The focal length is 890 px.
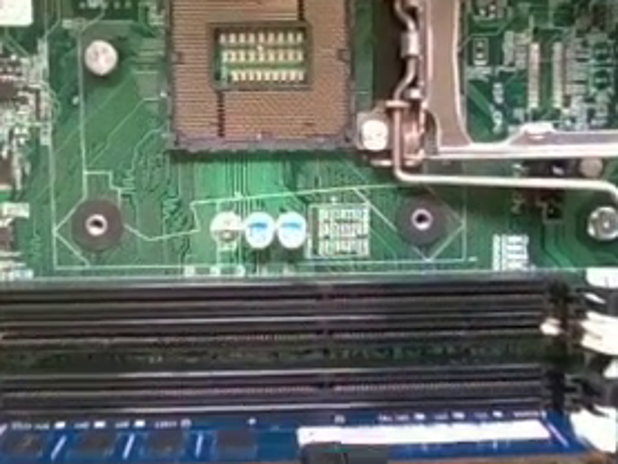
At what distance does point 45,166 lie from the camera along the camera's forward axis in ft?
0.652

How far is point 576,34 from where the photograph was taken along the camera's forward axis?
0.203 m

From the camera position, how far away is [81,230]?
20.1cm

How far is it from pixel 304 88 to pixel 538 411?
0.091 m

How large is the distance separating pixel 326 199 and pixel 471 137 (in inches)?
1.42

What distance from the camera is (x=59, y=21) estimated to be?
0.195 meters

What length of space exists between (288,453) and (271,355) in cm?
2.4

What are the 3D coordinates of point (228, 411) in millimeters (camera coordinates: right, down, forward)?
(-19, 41, 202)

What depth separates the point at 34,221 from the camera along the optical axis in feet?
0.656

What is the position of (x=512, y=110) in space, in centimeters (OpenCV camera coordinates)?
(4.6, -2.8, 20.4)

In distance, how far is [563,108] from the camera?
20.5 centimetres

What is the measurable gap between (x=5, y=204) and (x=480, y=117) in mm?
110

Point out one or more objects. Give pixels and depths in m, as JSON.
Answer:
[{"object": "motherboard", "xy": [126, 179], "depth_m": 0.200}, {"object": "ram", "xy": [268, 438], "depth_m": 0.192}]

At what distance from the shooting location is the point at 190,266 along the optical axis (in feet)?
0.667

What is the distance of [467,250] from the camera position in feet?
0.680
